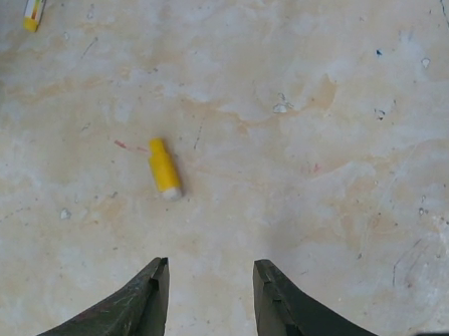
Tell me the sideways offset of the yellow cap at column 165, row 174 relative to the end effector. (Unit: cm) Leave out the unit. Use signs: + is left. -> +3.2
How far forward, along the gripper's axis, is the yellow cap at column 165, row 174 from the tips of the jaws in cm? Leave out the unit. -> 10.0
